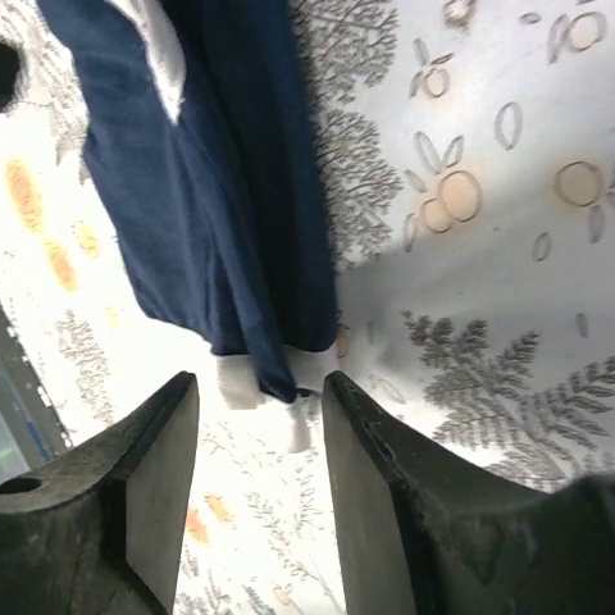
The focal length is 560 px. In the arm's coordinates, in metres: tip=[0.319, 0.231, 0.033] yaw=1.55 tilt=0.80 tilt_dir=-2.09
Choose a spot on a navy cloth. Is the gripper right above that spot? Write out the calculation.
Navy cloth: pixel (206, 180)
Going straight down, the gripper lands at: (265, 378)
Offset right in the picture ≈ -0.018 m
Offset up in the picture ≈ 0.052 m
Picture right, in the arm's axes = (cos(yaw), sin(yaw)) = (cos(1.55), sin(1.55)) = (0.021, 1.000)
Picture up, in the arm's axes = (-sin(yaw), cos(yaw)) = (-1.000, 0.021)
Move = offset right × picture right + offset up × picture up = -0.018 × (0.021, 1.000) + 0.052 × (-1.000, 0.021) = (-0.052, -0.017) m
New position = tip + move = (0.319, 0.231) + (-0.052, -0.017) = (0.267, 0.214) m
Length of the move = √((-0.052)² + (-0.017)²) = 0.055 m
Lined up (within 0.02 m)? 0.055 ≥ 0.02, so no
